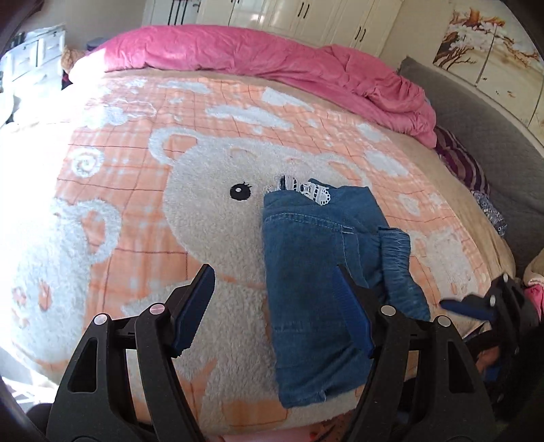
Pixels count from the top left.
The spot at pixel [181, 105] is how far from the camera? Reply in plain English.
Its depth is about 0.360 meters.
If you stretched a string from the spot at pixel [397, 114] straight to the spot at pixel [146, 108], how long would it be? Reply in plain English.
My estimate is 0.950 meters.
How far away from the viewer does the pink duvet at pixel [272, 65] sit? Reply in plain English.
Its depth is about 0.641 meters.
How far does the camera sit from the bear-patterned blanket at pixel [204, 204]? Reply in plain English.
I'd say 0.222 meters.
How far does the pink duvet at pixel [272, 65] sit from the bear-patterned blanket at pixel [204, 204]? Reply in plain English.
I'd say 0.703 meters.
